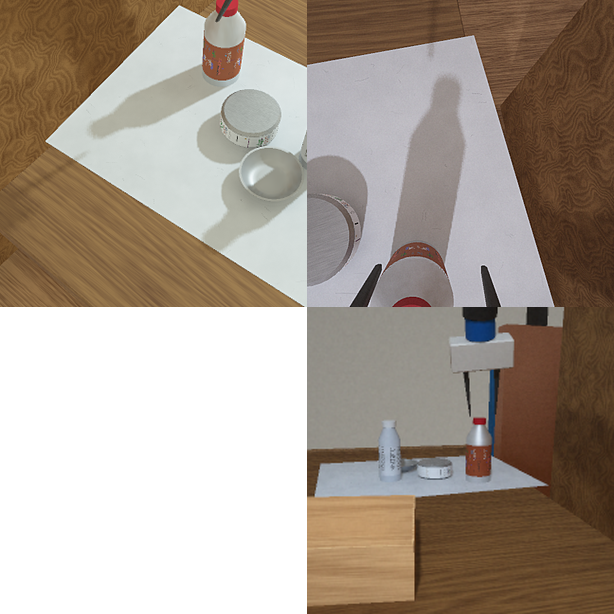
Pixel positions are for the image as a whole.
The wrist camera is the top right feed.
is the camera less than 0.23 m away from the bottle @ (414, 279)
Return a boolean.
true
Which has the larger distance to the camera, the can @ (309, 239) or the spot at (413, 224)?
Of the can @ (309, 239) and the spot at (413, 224), the one farther from the camera is the spot at (413, 224).
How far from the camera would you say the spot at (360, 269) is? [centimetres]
The spot at (360, 269) is at a depth of 28.1 cm.
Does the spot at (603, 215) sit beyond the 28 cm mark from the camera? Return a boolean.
true
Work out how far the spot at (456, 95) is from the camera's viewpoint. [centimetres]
The depth of the spot at (456, 95) is 32.9 cm.
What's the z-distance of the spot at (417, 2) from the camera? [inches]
The distance between the lens and the spot at (417, 2) is 13.5 in.
